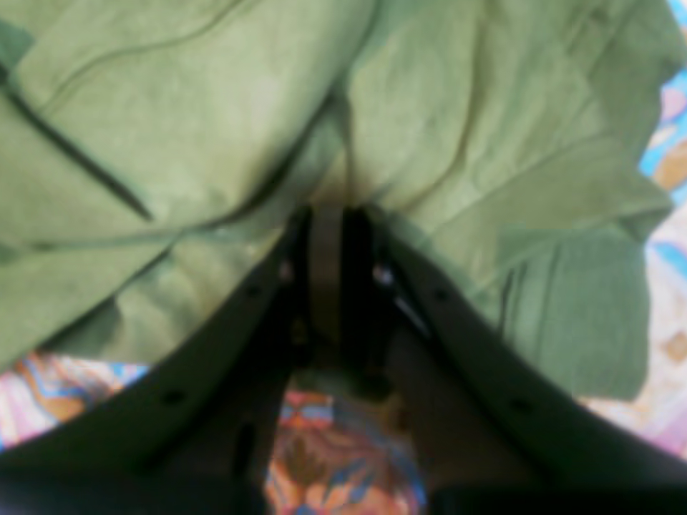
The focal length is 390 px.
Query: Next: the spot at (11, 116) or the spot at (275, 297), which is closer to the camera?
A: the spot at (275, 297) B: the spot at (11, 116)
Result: A
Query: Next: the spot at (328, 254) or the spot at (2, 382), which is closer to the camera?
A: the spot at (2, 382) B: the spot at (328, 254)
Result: B
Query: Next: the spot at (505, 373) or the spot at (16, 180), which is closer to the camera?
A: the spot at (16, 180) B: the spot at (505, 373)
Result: B
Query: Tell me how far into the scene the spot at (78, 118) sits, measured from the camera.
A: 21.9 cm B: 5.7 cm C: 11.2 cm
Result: C
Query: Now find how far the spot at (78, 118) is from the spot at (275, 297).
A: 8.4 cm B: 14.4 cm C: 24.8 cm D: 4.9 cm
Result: A
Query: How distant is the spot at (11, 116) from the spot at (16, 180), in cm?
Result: 1.9 cm
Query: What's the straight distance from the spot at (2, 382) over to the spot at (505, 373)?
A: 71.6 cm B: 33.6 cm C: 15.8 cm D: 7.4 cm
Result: C
